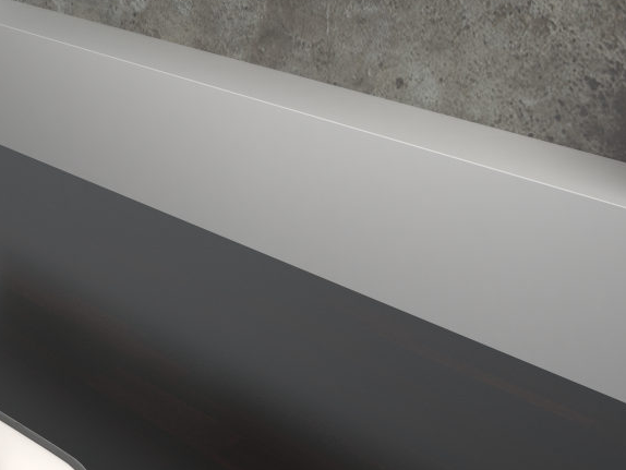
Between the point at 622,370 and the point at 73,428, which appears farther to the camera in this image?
the point at 622,370

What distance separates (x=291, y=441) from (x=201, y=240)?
827 millimetres

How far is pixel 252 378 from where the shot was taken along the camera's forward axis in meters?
1.93

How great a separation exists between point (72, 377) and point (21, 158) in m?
1.21

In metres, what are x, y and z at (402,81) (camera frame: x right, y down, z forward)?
(0.23, -0.38, 2.40)

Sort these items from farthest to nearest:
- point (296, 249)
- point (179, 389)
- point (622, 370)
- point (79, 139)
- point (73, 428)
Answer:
point (79, 139), point (296, 249), point (622, 370), point (179, 389), point (73, 428)

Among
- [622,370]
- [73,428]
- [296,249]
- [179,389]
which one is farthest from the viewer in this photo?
[296,249]

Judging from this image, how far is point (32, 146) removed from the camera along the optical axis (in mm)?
2887

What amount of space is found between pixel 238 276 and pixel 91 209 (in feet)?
1.71

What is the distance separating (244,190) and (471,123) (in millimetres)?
583

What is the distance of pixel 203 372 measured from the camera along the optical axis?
76.0 inches

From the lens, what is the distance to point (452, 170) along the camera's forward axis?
2077mm

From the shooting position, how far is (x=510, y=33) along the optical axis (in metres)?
2.20

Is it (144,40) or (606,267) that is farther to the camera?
(144,40)

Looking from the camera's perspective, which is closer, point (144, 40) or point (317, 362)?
point (317, 362)

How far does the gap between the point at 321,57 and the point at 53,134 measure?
0.86m

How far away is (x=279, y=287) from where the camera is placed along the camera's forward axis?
7.52ft

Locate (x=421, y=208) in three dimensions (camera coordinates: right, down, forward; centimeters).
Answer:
(24, -6, 215)

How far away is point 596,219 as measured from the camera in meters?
1.93

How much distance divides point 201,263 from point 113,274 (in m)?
0.22

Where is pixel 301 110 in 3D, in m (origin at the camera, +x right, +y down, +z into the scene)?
(-0.03, -0.29, 2.28)

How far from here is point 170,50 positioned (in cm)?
272

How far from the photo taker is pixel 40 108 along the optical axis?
2818mm
